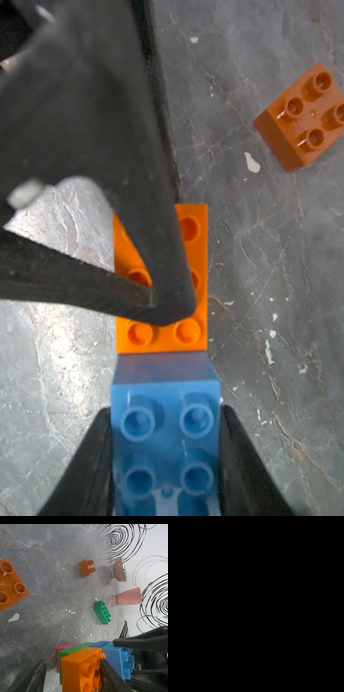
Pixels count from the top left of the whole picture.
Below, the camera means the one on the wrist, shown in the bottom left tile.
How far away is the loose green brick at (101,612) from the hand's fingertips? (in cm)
17.1 centimetres
